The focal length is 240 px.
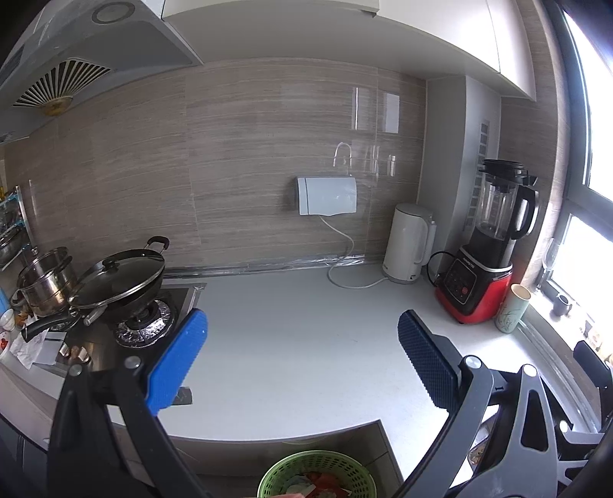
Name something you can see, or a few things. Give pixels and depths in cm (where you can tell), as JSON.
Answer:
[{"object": "green bin", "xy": [316, 475]}, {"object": "lidded black wok", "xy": [119, 280], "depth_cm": 43.9}, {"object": "bench", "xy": [307, 345], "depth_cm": 54.3}]

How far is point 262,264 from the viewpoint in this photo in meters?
0.830

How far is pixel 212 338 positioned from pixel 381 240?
678 millimetres

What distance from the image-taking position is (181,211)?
0.692 m

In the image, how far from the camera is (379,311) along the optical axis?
64.8 cm

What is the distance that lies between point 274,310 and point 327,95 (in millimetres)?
658

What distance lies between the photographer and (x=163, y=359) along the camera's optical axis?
0.070 meters

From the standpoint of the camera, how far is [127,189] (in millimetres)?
615

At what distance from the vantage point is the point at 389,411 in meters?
0.370

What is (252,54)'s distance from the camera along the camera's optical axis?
19.07 inches

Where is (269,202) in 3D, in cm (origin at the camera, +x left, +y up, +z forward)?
(10.3, 15.0, 73.4)

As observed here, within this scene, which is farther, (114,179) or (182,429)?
(114,179)

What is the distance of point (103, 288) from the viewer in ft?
1.301

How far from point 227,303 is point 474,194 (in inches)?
34.19

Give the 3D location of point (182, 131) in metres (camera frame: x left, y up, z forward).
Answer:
(0.357, 0.354, 0.577)

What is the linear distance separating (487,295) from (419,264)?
0.261 metres

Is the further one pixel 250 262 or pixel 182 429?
pixel 250 262
